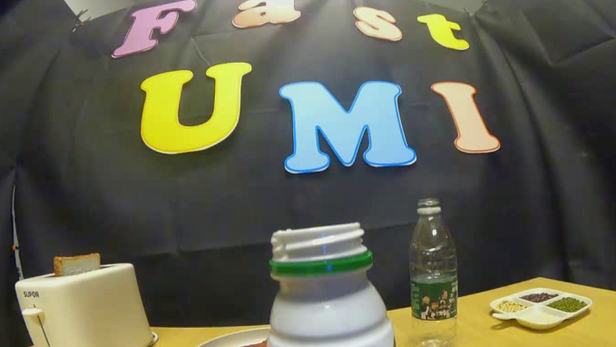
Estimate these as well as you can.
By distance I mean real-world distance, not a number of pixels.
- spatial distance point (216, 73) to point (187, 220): 19.0 inches
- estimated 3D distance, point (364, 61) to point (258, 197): 23.0 inches
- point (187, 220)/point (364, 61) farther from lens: Point (364, 61)
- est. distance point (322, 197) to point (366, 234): 5.9 inches
